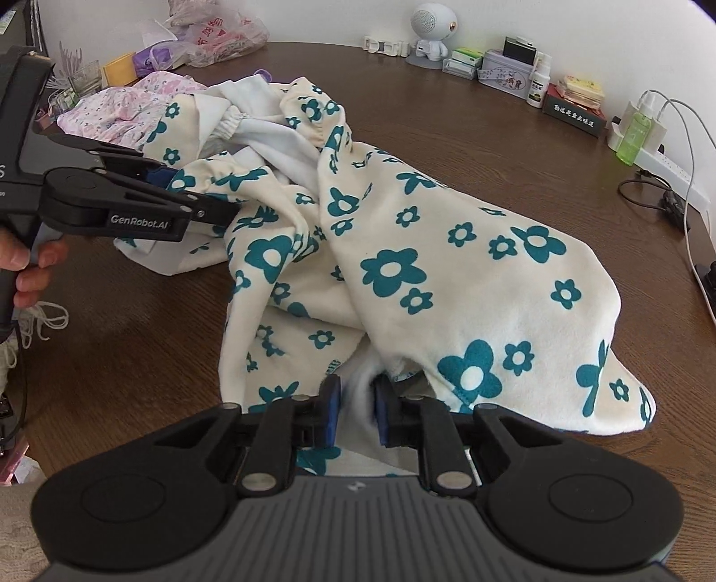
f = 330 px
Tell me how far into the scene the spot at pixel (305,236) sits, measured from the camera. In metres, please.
Close to 0.185m.
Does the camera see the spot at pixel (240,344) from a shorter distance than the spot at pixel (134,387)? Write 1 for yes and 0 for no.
1
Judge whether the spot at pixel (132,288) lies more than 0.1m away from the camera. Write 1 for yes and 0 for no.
1
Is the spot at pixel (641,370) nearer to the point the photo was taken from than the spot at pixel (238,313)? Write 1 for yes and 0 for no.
0
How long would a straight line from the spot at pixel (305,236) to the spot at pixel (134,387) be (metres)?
The distance is about 0.142m.
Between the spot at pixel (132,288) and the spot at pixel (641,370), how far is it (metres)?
Looks like 0.384m.
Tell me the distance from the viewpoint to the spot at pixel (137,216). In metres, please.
Its depth is about 0.138m.
